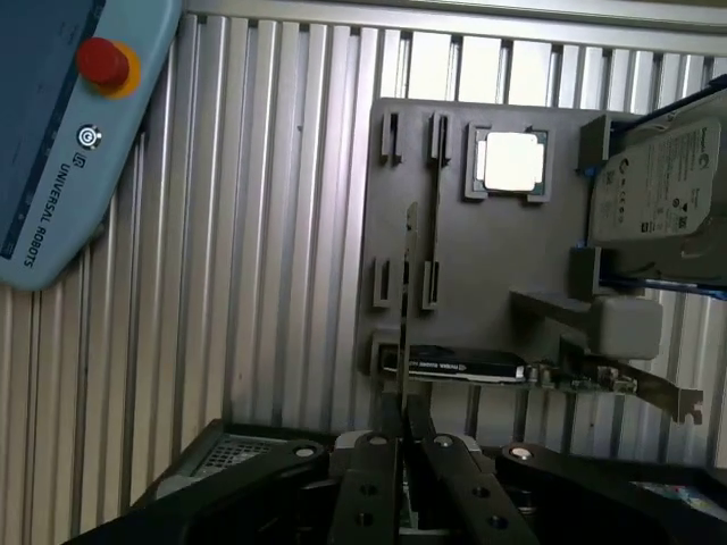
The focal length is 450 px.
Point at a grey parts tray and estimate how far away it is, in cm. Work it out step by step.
Position in the image: (498, 243)
Edges: (364, 232), (571, 246)
Size in the image = √((571 - 364)² + (246 - 232)²) = 207 px
True size ≈ 16.2 cm
Distance = focal length × true size / size in the image = 450 × 16.2 / 207 = 35.2 cm
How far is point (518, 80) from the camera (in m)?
0.349
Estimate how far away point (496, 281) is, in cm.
34.9
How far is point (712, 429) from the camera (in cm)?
36.4
